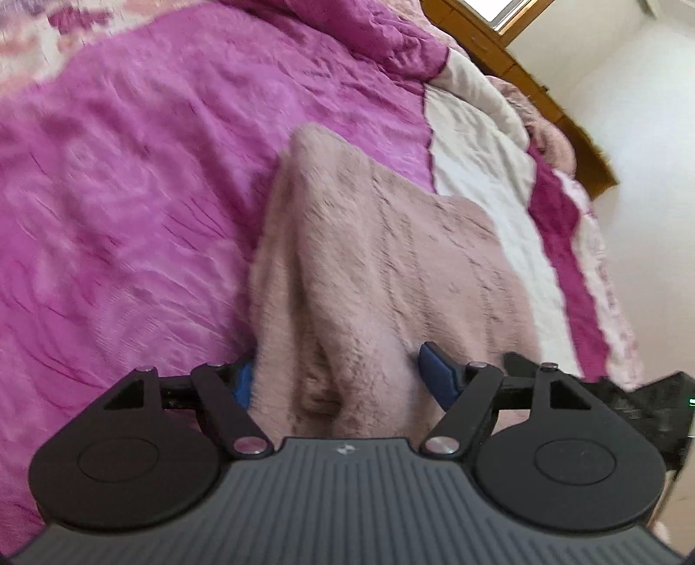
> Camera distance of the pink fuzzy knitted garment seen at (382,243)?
I'd estimate 6.9 inches.
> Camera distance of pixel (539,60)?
I'd estimate 80.0 inches.
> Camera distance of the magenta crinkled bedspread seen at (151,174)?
I'd estimate 6.4 inches.
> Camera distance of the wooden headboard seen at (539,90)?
I'd estimate 72.9 inches.
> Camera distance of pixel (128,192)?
I'd estimate 5.8 inches.
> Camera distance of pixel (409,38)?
I'd estimate 18.9 inches.
